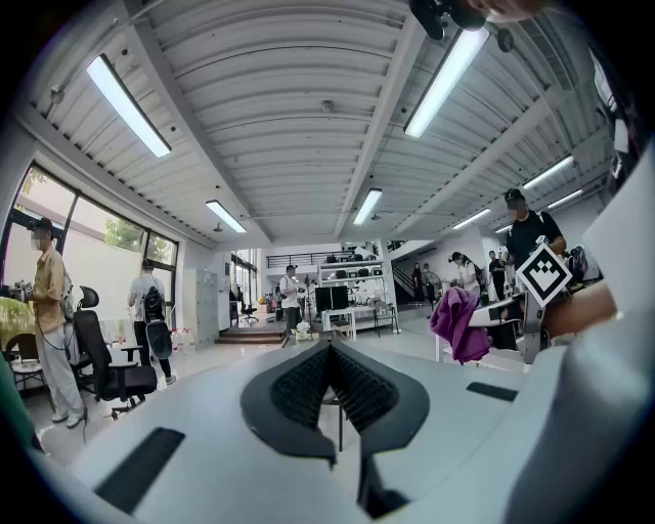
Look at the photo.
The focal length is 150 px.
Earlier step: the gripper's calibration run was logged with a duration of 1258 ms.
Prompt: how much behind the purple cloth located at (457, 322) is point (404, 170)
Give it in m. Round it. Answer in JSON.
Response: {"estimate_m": 2.0}

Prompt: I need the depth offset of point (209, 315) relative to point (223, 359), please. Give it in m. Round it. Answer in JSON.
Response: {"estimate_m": 0.9}

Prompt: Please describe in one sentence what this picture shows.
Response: A wide-angle view from a gripper shows a bright, open indoor workspace with several people standing about, office chairs, desks, shelving and large windows.

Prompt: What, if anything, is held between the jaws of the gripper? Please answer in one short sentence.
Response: The gripper is not holding anything.

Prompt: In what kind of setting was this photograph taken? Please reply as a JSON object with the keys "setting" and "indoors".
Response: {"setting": "open workspace", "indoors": true}

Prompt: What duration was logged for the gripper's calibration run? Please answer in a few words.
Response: 1258 ms

